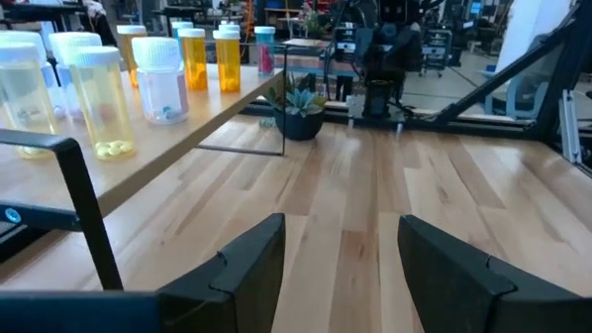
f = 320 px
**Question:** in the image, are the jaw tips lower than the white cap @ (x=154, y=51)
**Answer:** Yes.

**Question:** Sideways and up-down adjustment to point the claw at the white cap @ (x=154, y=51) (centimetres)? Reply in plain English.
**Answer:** Correction is 12.7 centimeters to the left and 6.0 centimeters up.

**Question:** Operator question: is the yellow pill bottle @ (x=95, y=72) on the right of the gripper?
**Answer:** no

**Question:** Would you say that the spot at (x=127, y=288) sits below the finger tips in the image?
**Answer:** Yes.

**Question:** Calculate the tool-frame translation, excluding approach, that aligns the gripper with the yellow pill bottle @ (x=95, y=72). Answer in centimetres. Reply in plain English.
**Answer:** The sideways and vertical offset from the gripper's axis to the yellow pill bottle @ (x=95, y=72) is 12.9 centimeters to the left and 4.8 centimeters up.

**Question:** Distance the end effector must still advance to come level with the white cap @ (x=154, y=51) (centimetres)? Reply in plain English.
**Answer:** About 14.4 centimeters.

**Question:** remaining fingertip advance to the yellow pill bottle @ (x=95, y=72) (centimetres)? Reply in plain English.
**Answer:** I'd say 8.0 centimeters.

